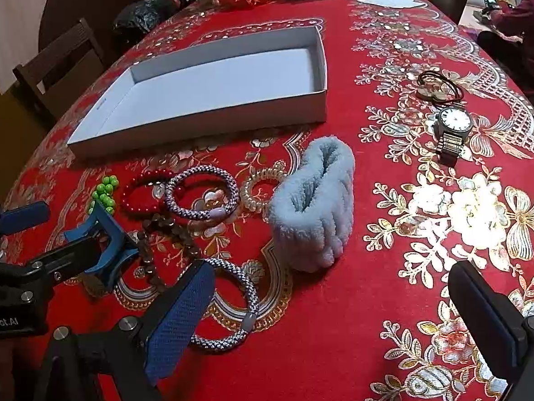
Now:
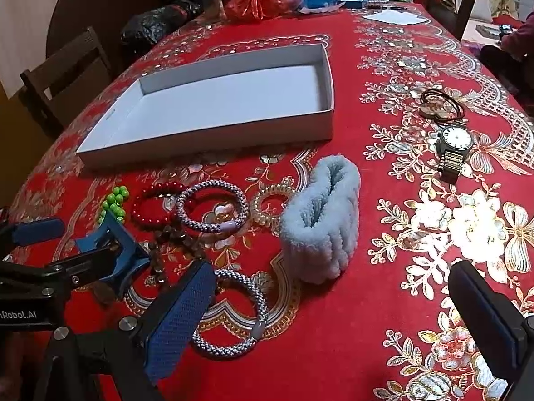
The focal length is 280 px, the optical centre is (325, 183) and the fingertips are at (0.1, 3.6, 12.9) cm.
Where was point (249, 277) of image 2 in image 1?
[239, 266]
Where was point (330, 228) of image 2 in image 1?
[322, 213]
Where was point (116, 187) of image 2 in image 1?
[106, 177]
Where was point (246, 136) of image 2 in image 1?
[237, 119]
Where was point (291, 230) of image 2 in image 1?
[281, 215]
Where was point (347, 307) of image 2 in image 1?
[342, 296]
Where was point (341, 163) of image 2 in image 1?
[334, 145]
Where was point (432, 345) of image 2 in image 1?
[431, 337]
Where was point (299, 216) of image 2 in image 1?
[289, 201]
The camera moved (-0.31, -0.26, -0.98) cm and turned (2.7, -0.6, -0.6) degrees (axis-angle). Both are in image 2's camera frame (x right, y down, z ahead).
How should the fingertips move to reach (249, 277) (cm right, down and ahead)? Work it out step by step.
Same point in image 1: (239, 266)
Lens distortion: small
With the camera's turn undone = (239, 266) rotated by (-2.7, 0.6, 0.6) degrees = (240, 279)
Parallax in x = 240 - 249 = -9 px, too small to triangulate
Depth ≈ 18.1 cm
Right of the camera ≈ -5.3 cm
Down from the camera ≈ 6.5 cm
Offset = (right, down, depth) - fingertips = (-5.3, 6.5, 18.1) - (0.1, 3.6, 12.9) = (-5.4, 2.9, 5.2) cm
Is that point where the fingertips would close? no
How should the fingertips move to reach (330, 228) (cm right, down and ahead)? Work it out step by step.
Same point in image 1: (322, 213)
Lens distortion: small
With the camera's turn undone = (322, 213) rotated by (-2.7, 0.6, 0.6) degrees = (325, 226)
Parallax in x = 325 - 330 = -5 px, too small to triangulate
Depth ≈ 15.0 cm
Right of the camera = (x - centre x) × depth / focal length = (330 - 325) × 15.0 / 280 = 0.3 cm
Down from the camera = (y - centre y) × depth / focal length = (228 - 183) × 15.0 / 280 = 2.4 cm
Offset = (right, down, depth) - fingertips = (0.3, 2.4, 15.0) - (0.1, 3.6, 12.9) = (0.2, -1.2, 2.1) cm
Is that point where the fingertips would close? no
